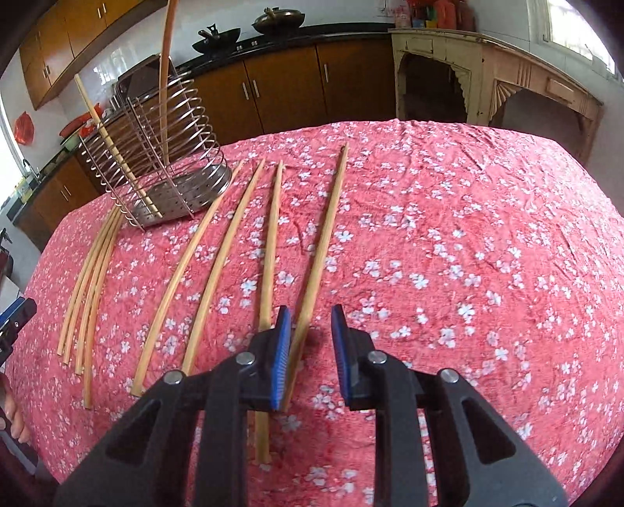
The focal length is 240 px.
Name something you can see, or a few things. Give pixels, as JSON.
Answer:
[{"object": "cream carved side table", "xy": [487, 74]}]

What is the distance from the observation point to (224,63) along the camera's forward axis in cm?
88.1

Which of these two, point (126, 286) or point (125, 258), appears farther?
point (125, 258)

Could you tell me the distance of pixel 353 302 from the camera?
0.14m

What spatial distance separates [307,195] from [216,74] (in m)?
1.25

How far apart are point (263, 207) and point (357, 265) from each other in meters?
0.10

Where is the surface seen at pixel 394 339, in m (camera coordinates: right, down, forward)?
(0.046, 0.047, 0.122)

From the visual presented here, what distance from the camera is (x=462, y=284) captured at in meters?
0.13

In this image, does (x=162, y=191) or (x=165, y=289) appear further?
(x=162, y=191)

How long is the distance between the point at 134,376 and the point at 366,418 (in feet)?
0.52

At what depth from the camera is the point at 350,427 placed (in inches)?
3.79

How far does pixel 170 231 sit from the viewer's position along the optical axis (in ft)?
0.70

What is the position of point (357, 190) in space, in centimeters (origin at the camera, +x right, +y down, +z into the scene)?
(4.1, -5.7, 20.6)

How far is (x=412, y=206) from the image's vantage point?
0.607ft

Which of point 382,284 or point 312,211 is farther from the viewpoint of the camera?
point 312,211

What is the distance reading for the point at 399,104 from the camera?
1.05m

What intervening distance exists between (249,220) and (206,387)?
0.16m

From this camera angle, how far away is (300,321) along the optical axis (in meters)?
0.14
